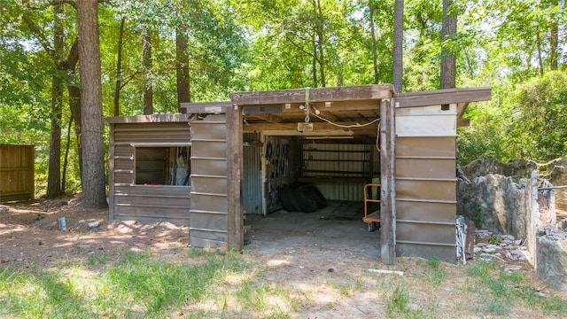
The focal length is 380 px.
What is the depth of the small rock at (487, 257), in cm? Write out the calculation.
Edges: (478, 255), (495, 258)
True span ≈ 27.2 cm
Span in pixels = √((495 − 478)² + (258 − 255)²) = 17 px
Depth = focal length × true span ÷ span in pixels = 380 × 27.2 ÷ 17 = 608.0 cm
